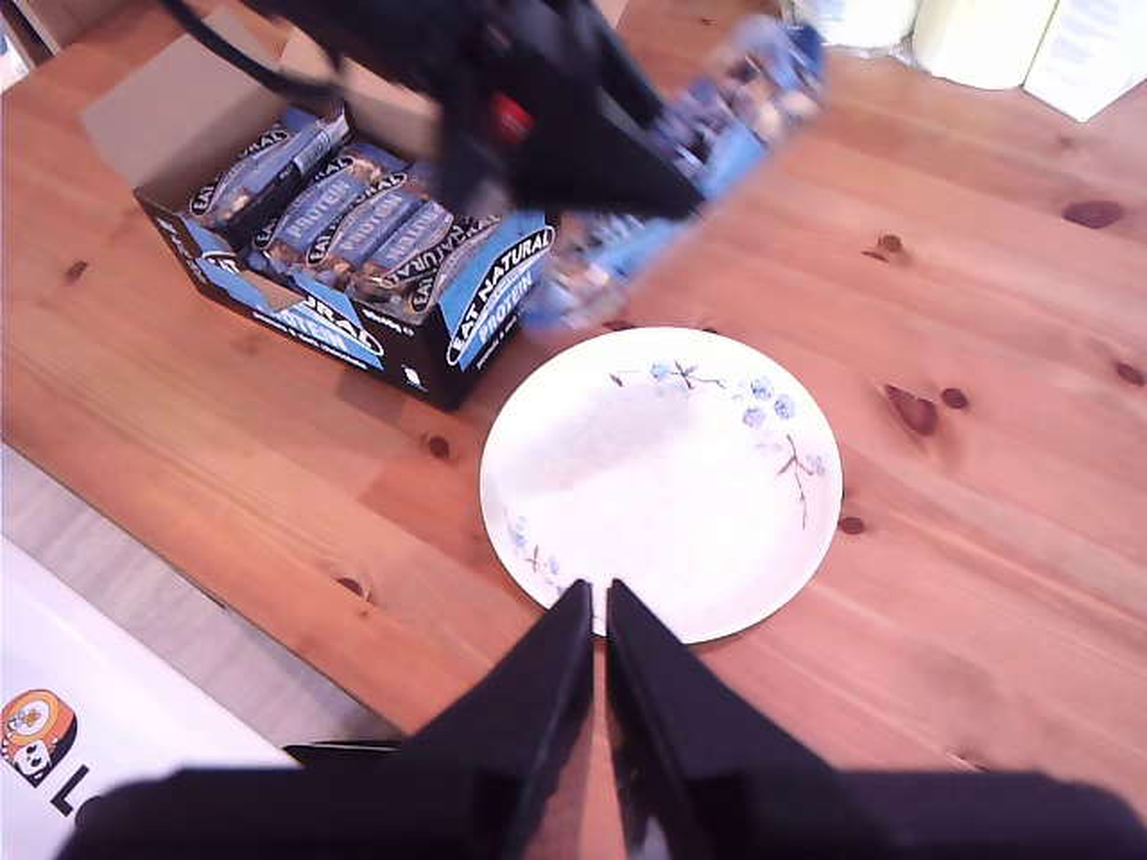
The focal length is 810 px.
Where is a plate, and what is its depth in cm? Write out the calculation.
Position in the image: (664, 461)
Opposite edges: (481, 464), (839, 501)
Size in the image = sqrt((839 - 481)^2 + (501 - 464)^2) = 360 px
True size: about 19.2 cm
Distance = focal length * true size / size in the image = 810 * 19.2 / 360 = 43.2 cm
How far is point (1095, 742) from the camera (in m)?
0.384
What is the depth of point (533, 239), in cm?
50.4
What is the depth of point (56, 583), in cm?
46.0
